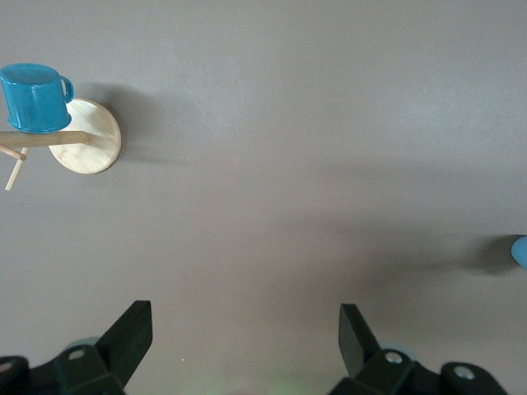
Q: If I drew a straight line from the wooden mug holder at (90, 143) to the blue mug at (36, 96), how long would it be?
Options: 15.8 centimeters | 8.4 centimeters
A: 15.8 centimeters
